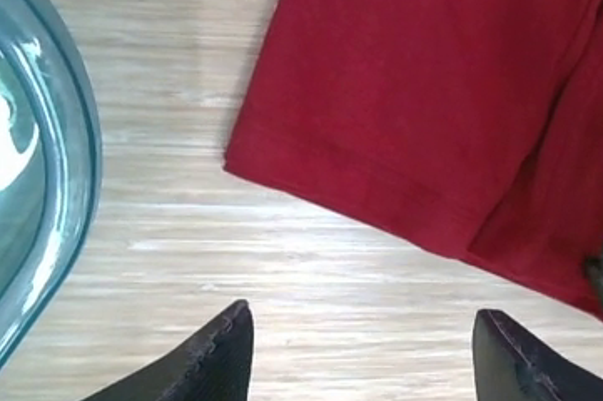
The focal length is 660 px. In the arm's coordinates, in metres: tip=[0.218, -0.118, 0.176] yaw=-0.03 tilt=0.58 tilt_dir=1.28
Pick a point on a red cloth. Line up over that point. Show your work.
Red cloth: pixel (505, 12)
Spot straight below the gripper: (312, 172)
Gap right in the image ~ 0.087 m
Gap up in the image ~ 0.070 m
Image right, in the arm's axes = (cos(yaw), sin(yaw)) = (cos(-0.03), sin(-0.03)) = (1.000, -0.030)
Image up, in the arm's axes = (-sin(yaw), cos(yaw)) = (0.030, 1.000)
Move = gap right * image right + gap up * image up = 0.087 * (1.000, -0.030) + 0.070 * (0.030, 1.000) = (0.089, 0.067) m
Goal = tip + move = (0.218, -0.118) + (0.089, 0.067) = (0.307, -0.051) m
Distance to move = sqrt(0.089**2 + 0.067**2) = 0.111 m
Lined up already (within 0.02 m)? 0.111 >= 0.02, so no
